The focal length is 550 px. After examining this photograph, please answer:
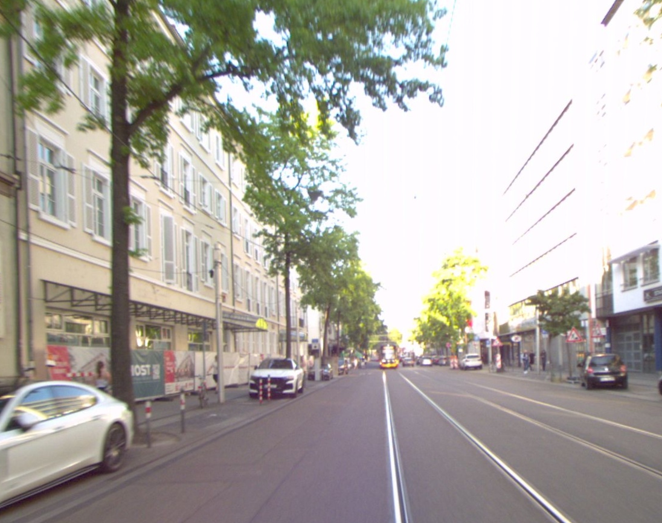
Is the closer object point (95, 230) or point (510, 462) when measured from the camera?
point (510, 462)

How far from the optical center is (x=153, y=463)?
9190 mm

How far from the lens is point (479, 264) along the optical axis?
64.0 meters

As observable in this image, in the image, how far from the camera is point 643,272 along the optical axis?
2795 cm

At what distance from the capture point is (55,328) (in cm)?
1648

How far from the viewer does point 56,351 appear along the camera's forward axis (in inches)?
607

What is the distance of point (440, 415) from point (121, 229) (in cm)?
912

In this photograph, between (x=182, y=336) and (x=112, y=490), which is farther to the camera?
(x=182, y=336)

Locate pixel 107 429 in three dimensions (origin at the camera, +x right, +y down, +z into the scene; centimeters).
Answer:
(-315, 242, 783)

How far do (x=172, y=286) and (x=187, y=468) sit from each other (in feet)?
55.9

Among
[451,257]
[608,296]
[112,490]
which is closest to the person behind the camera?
[112,490]

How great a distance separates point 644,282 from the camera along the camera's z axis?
2787 centimetres

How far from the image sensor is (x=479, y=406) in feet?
53.7

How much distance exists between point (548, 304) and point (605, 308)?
7.95m

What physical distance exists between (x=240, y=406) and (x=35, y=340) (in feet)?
23.1

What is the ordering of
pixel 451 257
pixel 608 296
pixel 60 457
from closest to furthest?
pixel 60 457 → pixel 608 296 → pixel 451 257

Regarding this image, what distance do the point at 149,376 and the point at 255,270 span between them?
2185 centimetres

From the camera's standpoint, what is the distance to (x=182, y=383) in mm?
23159

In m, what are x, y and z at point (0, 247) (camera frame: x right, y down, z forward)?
(-7.99, -0.20, 14.46)

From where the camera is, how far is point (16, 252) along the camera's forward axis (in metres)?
14.9

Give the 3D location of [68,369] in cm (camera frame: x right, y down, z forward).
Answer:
(-719, 308, 1558)

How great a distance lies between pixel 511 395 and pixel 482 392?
7.31ft

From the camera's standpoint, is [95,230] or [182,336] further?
[182,336]
